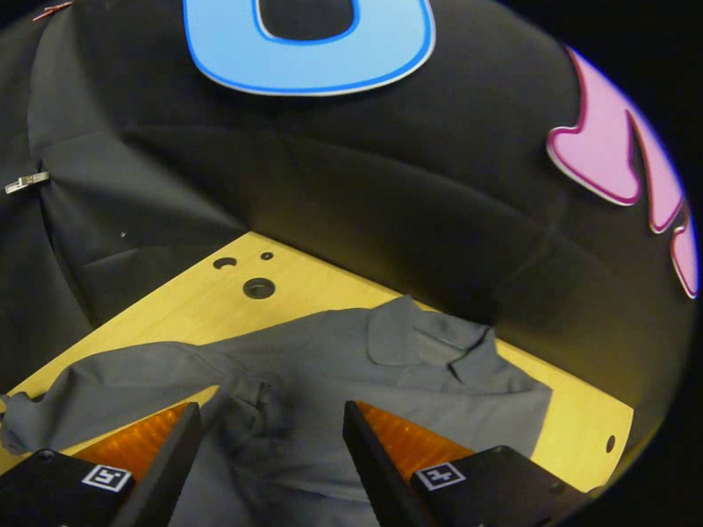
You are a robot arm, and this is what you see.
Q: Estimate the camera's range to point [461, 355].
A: 40.3 cm.
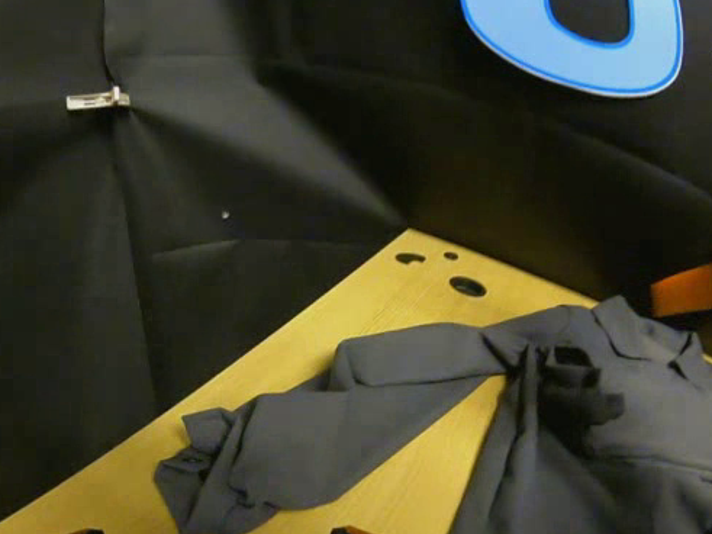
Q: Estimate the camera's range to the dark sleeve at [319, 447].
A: 30.4 cm.
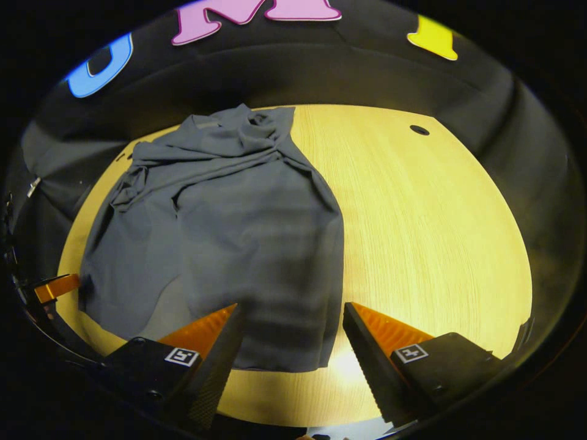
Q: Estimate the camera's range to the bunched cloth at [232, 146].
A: 32.4 cm.
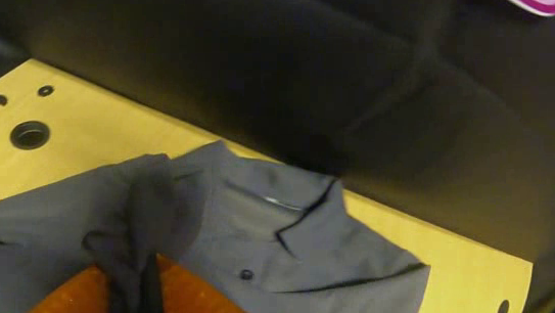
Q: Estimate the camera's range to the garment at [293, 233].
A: 36.1 cm.
